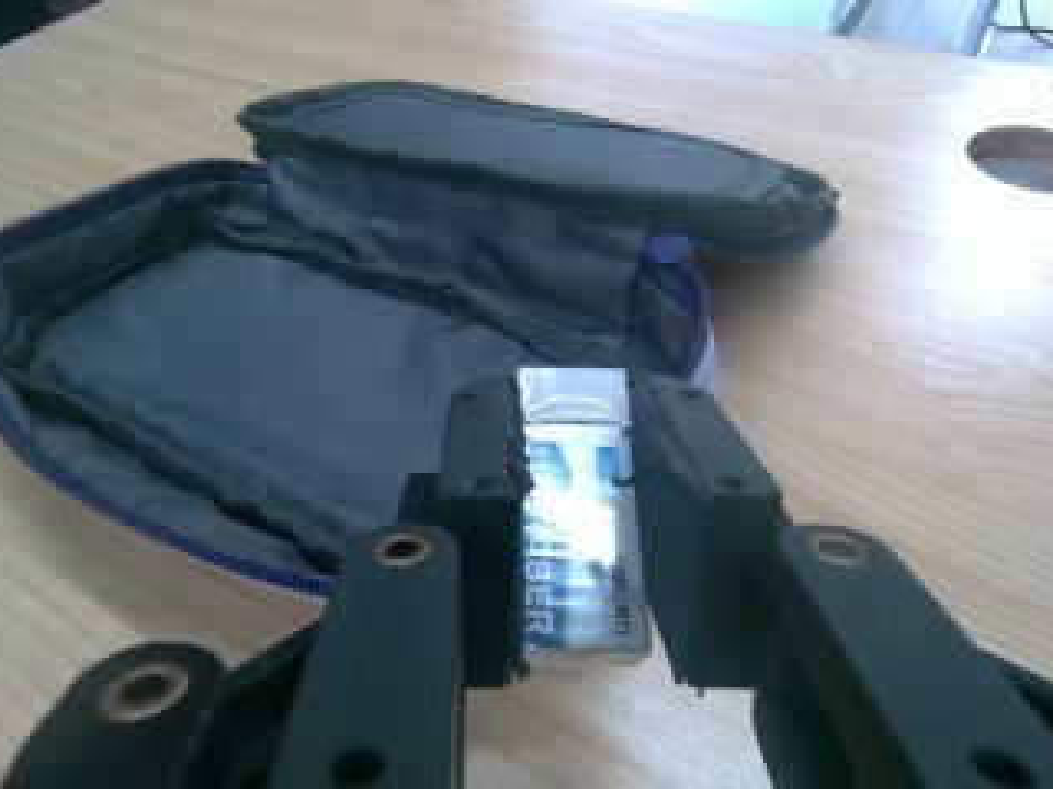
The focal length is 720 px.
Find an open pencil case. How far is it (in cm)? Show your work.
Pixel: (314, 346)
Endpoints: (41, 472), (699, 139)
Apparent span = √((699 - 41)² + (472 - 139)²) = 737 px
True span ≈ 23.2 cm
Depth = focal length · true span / apparent span = 720 · 23.2 / 737 = 22.7 cm
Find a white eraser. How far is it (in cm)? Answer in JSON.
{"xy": [574, 507], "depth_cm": 9.4}
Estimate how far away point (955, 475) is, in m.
0.192
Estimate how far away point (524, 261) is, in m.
0.230
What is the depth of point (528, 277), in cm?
23.1
